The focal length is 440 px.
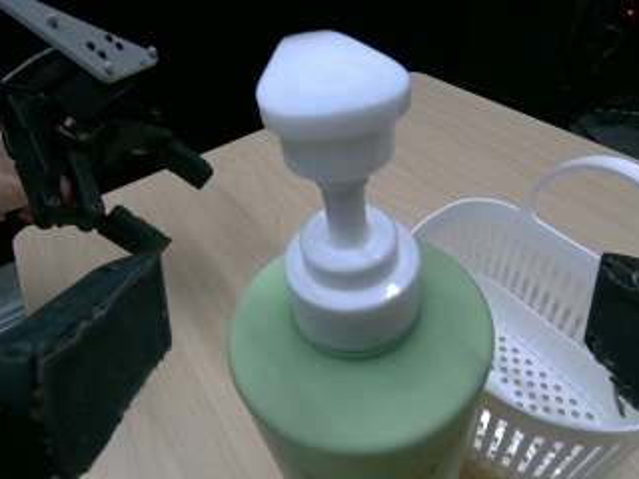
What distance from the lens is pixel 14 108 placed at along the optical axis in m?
0.256

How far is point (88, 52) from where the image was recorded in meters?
0.237

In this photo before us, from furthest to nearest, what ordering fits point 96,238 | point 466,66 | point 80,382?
point 466,66, point 96,238, point 80,382

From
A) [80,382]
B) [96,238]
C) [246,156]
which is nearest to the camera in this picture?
[80,382]

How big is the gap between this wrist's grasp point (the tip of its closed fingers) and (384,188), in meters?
0.370

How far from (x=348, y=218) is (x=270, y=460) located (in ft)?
0.768

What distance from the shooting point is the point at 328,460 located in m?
0.106

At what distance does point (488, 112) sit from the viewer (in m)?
0.569

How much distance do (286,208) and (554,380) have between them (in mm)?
295

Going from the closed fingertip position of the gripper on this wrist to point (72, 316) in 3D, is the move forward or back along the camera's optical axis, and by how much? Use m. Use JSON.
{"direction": "back", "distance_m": 0.047}

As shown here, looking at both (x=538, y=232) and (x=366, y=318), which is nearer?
(x=366, y=318)

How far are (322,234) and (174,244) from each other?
37.3 cm

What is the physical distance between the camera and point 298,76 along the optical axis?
7.6 centimetres

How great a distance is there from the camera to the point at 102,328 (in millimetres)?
68

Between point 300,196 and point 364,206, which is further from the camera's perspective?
point 300,196

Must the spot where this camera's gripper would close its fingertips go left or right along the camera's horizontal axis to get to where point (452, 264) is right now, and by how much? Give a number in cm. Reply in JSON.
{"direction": "right", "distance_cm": 2.8}

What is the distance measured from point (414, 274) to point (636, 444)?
0.571 ft

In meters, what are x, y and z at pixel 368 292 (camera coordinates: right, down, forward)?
(0.012, 0.012, 0.101)

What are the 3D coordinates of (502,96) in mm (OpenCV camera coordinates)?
(701, -547, 1625)

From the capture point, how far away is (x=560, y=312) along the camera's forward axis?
27.9 centimetres

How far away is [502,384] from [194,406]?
215 millimetres

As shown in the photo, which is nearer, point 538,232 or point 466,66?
point 538,232

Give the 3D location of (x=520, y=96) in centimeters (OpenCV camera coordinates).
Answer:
(75.4, -53.6, 158.8)

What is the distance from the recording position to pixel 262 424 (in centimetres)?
11.3

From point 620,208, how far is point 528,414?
32.0 centimetres

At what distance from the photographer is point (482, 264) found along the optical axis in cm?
31.7

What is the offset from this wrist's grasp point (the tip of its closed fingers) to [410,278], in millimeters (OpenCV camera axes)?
(8, 3, -8)
